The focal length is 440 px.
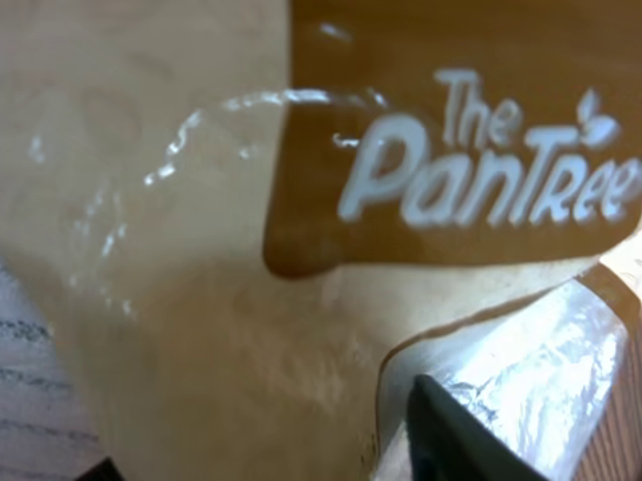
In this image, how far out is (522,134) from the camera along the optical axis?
0.089 metres

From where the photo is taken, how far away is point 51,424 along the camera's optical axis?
0.279 feet

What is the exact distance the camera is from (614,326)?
135 mm

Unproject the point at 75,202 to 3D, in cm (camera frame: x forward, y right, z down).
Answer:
(6.3, -3.6, -0.6)

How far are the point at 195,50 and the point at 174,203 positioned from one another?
0.076 ft

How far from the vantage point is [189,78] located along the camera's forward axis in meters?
0.063

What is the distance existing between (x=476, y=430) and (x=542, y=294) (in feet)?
0.195

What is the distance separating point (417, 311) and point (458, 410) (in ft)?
0.095

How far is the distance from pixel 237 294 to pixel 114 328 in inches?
0.82

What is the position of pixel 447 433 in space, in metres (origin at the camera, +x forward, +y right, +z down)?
(0.070, 0.020, 0.031)

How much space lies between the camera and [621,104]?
0.306 feet

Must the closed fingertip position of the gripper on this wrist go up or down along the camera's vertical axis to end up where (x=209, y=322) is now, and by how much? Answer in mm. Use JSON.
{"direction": "up", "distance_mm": 20}

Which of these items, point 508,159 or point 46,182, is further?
point 508,159

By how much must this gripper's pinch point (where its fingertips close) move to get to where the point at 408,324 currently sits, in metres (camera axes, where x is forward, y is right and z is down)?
(0.006, 0.023, -0.015)

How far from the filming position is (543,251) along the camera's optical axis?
0.352ft

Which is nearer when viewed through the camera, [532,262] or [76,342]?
[76,342]

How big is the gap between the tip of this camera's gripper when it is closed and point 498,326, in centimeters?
5.4

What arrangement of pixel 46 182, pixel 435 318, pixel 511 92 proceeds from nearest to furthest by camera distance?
pixel 46 182 → pixel 511 92 → pixel 435 318

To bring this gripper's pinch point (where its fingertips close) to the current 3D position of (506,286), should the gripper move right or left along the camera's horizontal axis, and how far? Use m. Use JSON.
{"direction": "right", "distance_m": 0.048}

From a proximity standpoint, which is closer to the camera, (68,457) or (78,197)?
(78,197)

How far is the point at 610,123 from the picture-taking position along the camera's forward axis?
0.095 metres

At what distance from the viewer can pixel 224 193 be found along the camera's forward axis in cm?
7.2

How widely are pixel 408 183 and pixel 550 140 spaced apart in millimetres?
34

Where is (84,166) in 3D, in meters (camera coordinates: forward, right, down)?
(0.062, -0.034, -0.011)

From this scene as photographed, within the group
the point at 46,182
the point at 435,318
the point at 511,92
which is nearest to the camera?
the point at 46,182

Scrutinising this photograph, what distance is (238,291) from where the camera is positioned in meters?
0.078
